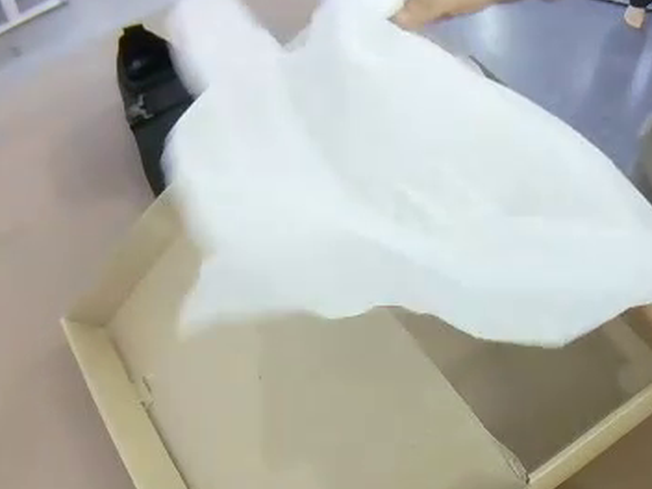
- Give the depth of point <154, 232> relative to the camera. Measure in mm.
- 545 mm
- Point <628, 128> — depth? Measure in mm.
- 1705 mm
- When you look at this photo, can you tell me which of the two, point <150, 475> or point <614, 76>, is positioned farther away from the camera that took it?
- point <614, 76>
